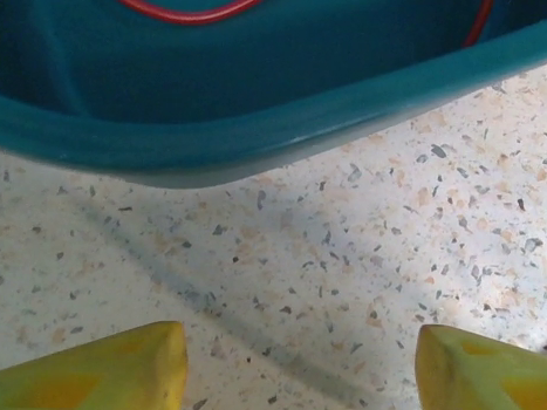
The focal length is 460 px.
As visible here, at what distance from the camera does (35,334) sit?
0.109 m

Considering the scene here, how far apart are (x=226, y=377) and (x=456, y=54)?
0.291 feet

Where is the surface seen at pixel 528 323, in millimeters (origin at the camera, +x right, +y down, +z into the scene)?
(71, 33, 124)

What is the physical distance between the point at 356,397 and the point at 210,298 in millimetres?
44

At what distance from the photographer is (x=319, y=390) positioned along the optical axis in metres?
0.115

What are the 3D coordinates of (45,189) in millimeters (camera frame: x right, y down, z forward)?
(-57, -4, 116)

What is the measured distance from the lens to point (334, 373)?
116 mm

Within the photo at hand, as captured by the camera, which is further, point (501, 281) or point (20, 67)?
point (501, 281)

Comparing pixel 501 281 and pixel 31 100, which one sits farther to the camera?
pixel 501 281

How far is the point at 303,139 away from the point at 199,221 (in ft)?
0.216

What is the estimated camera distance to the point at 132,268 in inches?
4.51

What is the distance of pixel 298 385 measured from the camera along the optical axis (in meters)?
0.114

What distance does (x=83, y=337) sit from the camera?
11.0 cm

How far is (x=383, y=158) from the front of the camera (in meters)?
0.128

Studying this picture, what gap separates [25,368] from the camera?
0.241 ft

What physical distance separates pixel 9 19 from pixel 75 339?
7.9cm
